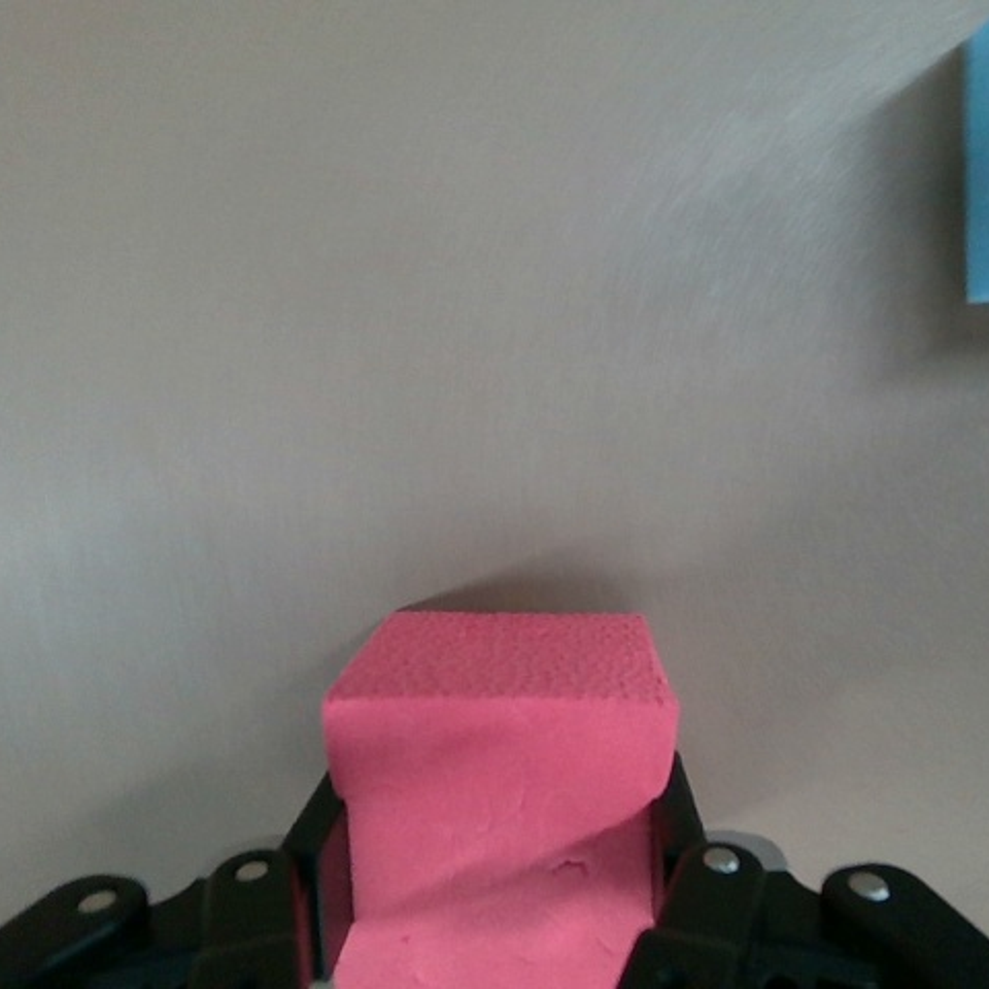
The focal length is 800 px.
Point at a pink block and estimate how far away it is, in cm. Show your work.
Pixel: (501, 742)
Opposite edges: (347, 800), (650, 800)
Span in pixels = 650 - 347 = 303 px
Physical span ~ 5.2 cm
Distance = focal length * physical span / span in pixels = 800 * 5.2 / 303 = 13.7 cm
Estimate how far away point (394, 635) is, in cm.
16.5
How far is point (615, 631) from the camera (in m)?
0.173
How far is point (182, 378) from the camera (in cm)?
18.4
